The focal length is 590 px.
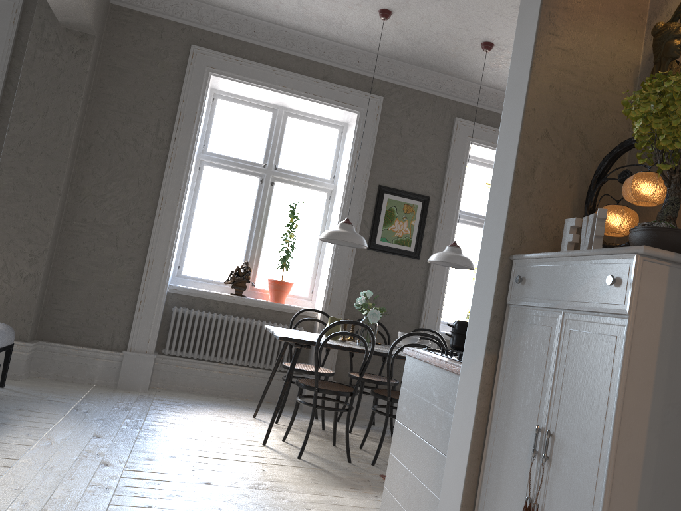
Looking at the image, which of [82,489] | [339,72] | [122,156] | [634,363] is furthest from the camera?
[339,72]

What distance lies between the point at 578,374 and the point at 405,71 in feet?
14.7

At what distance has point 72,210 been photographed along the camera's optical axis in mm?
4821

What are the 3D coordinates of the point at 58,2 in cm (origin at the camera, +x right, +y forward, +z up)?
(-222, 424, 182)

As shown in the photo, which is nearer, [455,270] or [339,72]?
[339,72]

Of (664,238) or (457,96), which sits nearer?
(664,238)

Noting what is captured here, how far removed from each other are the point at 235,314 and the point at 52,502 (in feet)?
9.70

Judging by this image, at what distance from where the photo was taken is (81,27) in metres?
4.62

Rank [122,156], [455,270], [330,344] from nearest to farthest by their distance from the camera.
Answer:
[330,344], [122,156], [455,270]

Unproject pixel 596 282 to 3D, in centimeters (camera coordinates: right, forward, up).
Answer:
(63, 162, -7)

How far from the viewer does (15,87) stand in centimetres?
474

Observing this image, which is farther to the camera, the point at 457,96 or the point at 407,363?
the point at 457,96

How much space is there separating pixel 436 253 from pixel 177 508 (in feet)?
8.86

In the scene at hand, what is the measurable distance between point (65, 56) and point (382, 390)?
3.59m

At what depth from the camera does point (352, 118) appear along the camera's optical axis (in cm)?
566

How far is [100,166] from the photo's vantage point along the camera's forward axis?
4890mm

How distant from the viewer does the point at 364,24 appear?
4.87 metres

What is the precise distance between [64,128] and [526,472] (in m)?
4.38

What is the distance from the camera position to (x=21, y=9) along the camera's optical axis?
4.76 m

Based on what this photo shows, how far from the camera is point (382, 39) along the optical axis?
5.09m

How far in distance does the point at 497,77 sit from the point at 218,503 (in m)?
4.32

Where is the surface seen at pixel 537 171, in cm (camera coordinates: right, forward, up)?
(62, 214, 30)

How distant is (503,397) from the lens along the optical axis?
1982 mm
